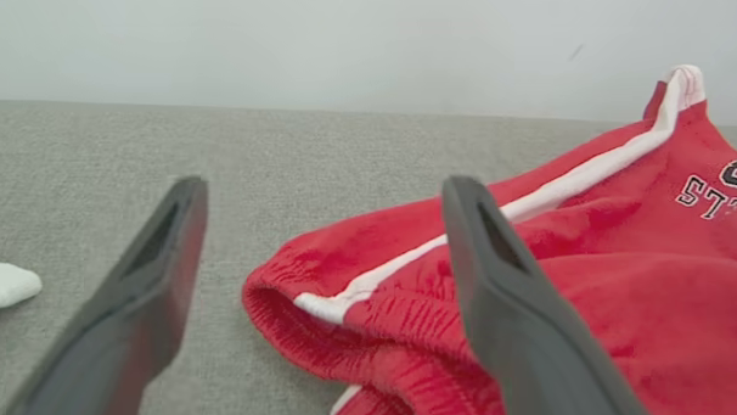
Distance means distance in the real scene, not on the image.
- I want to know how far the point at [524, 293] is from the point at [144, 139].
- About 276 mm, straight-line.
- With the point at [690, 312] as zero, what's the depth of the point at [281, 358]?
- By about 31 mm.
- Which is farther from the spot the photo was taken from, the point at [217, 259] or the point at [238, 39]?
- I think the point at [238, 39].
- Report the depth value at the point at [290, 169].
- It's roughly 299 mm from the lens.
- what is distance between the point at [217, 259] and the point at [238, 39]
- It's about 308 mm.
